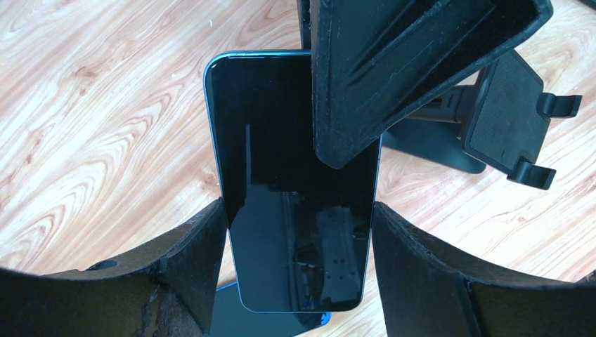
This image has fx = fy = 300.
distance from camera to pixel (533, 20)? Pixel (533, 20) has a depth from the camera of 3.2 in.
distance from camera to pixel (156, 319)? Pixel (156, 319) has a depth from the camera of 2.9 in.
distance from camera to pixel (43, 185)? Pixel (43, 185) has a depth from the camera of 12.9 in.
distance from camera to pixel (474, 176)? Pixel (474, 176) has a depth from the camera of 11.0 in.
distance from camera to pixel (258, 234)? Pixel (258, 234) has a depth from the camera of 5.9 in.
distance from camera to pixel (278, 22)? Pixel (278, 22) has a depth from the camera of 11.6 in.
